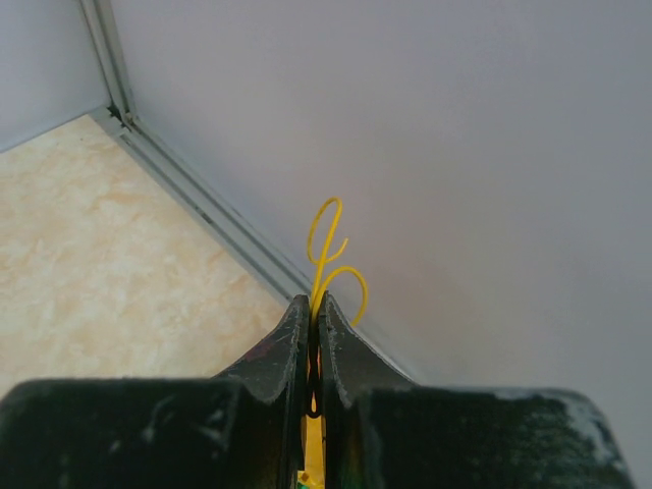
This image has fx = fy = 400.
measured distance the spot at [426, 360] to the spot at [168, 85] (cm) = 52.7
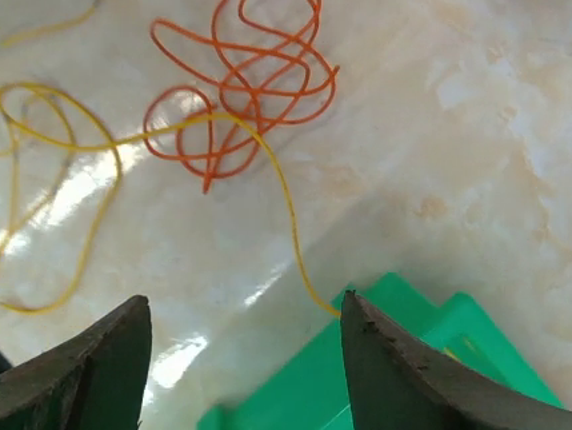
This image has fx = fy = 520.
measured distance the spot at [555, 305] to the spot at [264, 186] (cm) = 16.6
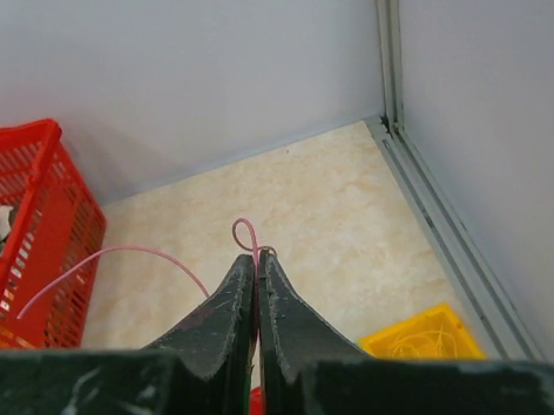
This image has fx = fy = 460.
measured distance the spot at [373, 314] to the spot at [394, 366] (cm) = 66.2
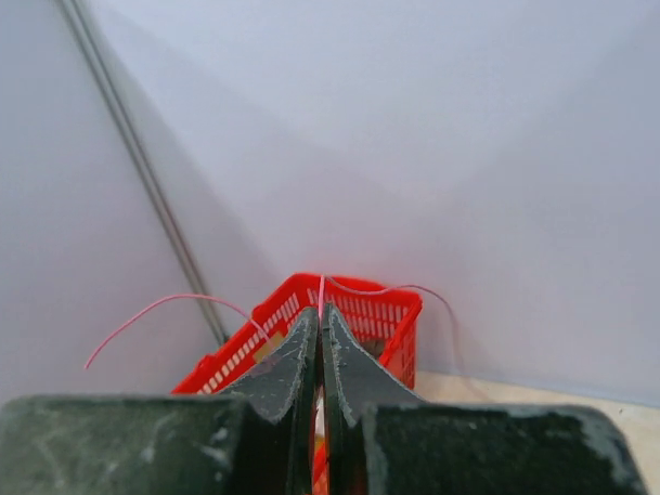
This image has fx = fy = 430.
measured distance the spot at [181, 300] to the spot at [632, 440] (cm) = 102.4
